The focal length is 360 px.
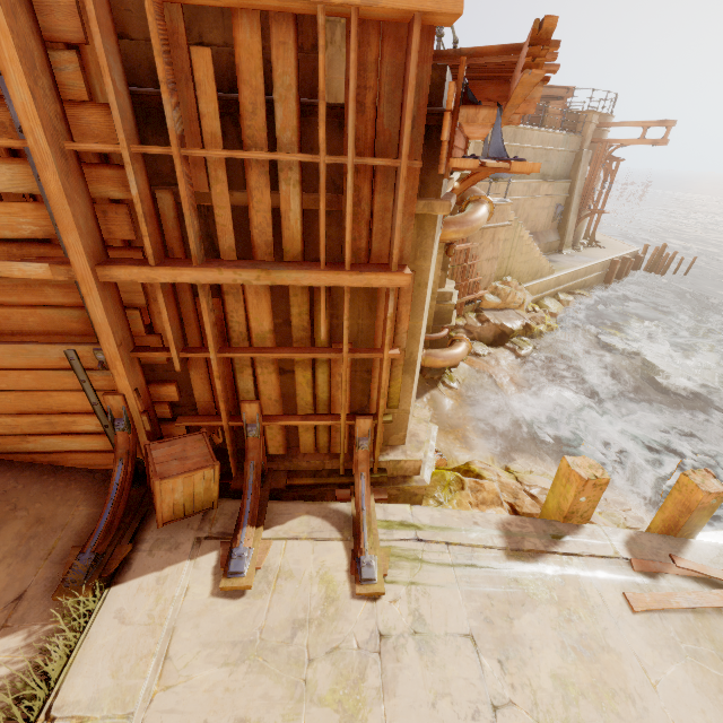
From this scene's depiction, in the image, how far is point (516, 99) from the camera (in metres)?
3.12

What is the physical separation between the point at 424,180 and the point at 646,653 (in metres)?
5.15

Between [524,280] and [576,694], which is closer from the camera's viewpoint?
[576,694]

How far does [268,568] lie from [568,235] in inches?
941

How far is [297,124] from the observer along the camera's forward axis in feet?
9.32

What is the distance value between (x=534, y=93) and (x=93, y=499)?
6022mm

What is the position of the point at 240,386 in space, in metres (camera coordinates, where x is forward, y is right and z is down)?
(4.02, -1.35, 0.28)

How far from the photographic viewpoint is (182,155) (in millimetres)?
2744

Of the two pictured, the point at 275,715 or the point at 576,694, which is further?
the point at 576,694

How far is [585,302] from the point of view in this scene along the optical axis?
19.2m

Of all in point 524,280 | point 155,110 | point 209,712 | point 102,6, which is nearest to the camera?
point 102,6

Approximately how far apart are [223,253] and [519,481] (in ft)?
19.2

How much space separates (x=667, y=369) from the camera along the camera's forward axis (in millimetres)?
13500

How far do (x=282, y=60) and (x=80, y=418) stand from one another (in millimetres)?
3761

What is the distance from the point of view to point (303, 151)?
3.03 m

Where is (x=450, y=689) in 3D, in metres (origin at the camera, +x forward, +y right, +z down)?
(3.02, 0.74, 2.74)

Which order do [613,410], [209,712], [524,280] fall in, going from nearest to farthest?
[209,712]
[613,410]
[524,280]

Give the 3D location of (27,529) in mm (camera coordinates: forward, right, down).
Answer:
(3371, -3113, 1564)

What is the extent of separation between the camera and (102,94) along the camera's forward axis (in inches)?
105

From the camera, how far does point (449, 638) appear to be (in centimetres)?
334

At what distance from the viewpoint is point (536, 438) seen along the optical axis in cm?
971

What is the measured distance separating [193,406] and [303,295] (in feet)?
6.40

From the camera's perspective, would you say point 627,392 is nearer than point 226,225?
No
